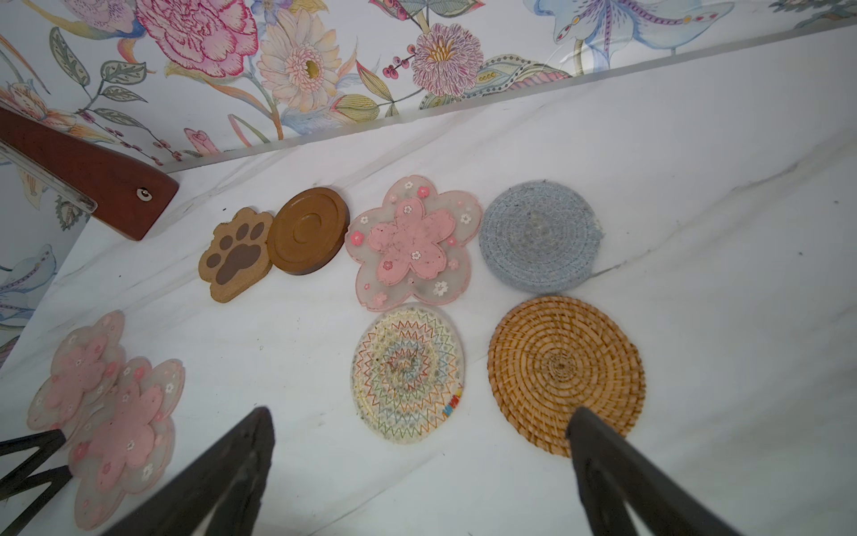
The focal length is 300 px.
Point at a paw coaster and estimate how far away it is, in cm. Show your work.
Pixel: (233, 263)
Edges: (202, 278), (268, 231)
Span in the image = √((268 − 202)² + (278 − 231)²) = 81 px
True span ≈ 10.5 cm
Distance from the camera = focal length × true span ÷ span in the image = 300 × 10.5 ÷ 81 = 38.9 cm
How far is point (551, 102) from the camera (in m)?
0.340
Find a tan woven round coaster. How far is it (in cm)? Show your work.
Pixel: (563, 360)
Edges: (496, 399), (634, 345)
Span in the image = √((634 − 496)² + (399 − 345)²) = 148 px
True span ≈ 10.7 cm
Distance from the camera = focal length × true span ÷ span in the image = 300 × 10.7 ÷ 148 = 21.7 cm
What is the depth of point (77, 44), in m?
0.406
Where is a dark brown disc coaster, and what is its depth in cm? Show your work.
Pixel: (310, 222)
Edges: (274, 265), (341, 198)
Span in the image = √((341 − 274)² + (265 − 198)²) = 95 px
True span ≈ 10.9 cm
Distance from the camera = focal length × true span ÷ span in the image = 300 × 10.9 ÷ 95 = 34.4 cm
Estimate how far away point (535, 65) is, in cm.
37.4
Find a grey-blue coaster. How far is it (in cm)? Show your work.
Pixel: (540, 233)
Edges: (482, 220), (596, 252)
Span in the image = √((596 − 482)² + (252 − 220)²) = 118 px
True span ≈ 10.2 cm
Distance from the camera = focal length × true span ÷ span in the image = 300 × 10.2 ÷ 118 = 25.9 cm
